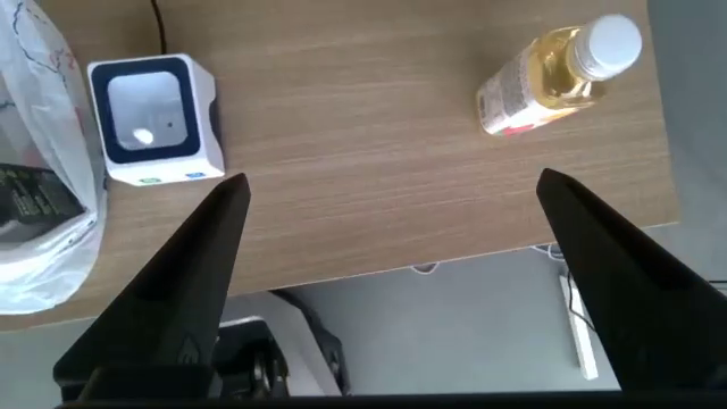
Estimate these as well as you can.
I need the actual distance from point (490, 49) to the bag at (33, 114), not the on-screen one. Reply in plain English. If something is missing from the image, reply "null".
From point (490, 49) to the bag at (33, 114) it is 45.3 centimeters.

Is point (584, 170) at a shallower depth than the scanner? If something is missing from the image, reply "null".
No

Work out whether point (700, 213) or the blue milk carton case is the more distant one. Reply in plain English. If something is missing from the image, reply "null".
null

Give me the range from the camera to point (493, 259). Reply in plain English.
Seen from the camera, point (493, 259) lies at a depth of 118.9 centimeters.

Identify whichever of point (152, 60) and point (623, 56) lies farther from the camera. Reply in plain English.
Of point (152, 60) and point (623, 56), the more distant from the viewpoint is point (152, 60).

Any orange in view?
No

